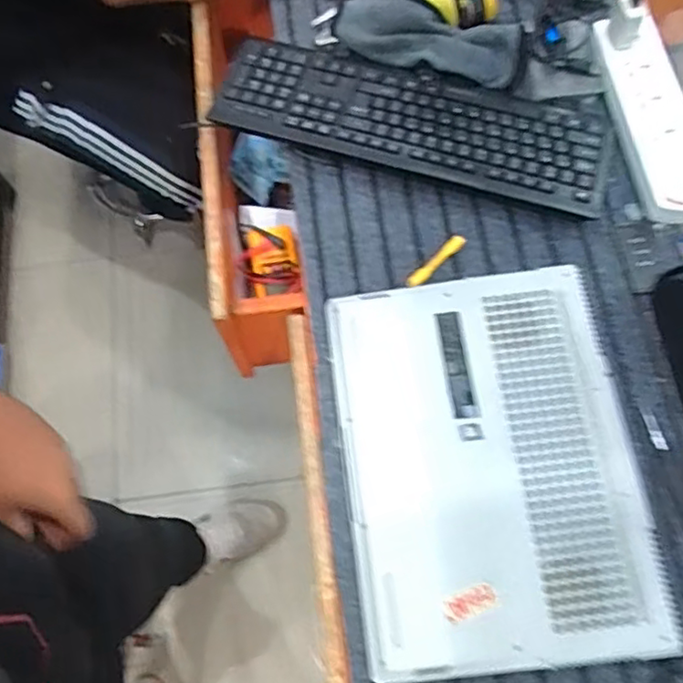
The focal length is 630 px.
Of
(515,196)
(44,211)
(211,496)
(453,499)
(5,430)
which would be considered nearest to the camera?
(5,430)

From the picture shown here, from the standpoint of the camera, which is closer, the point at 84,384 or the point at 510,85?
the point at 510,85

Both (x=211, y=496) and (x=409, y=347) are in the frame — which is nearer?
(x=409, y=347)

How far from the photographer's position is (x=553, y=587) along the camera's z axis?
1.753 feet

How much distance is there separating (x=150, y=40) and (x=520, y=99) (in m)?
0.67

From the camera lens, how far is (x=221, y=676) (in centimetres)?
123.0

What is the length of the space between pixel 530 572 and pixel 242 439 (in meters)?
0.96

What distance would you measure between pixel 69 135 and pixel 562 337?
866mm

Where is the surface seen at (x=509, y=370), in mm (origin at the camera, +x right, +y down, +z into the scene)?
(162, 28, 608)

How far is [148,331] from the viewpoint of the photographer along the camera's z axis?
5.036 feet

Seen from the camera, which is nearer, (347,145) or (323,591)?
(323,591)

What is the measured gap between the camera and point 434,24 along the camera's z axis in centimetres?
75.0

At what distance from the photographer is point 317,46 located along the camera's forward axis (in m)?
0.80

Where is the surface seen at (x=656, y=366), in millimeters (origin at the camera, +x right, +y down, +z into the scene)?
(312, 25, 632)

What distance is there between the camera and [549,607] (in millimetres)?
529

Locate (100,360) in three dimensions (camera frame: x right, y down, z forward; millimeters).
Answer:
(-584, 46, 1502)

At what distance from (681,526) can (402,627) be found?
10.70 inches

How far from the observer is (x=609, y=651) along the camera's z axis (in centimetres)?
51.5

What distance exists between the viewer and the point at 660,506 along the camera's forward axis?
58.2 cm

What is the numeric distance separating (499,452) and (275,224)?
16.05 inches

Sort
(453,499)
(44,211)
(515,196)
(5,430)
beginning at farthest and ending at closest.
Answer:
(44,211) > (515,196) > (453,499) > (5,430)

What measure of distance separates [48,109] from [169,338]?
63.2 cm

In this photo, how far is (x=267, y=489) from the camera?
4.464 feet
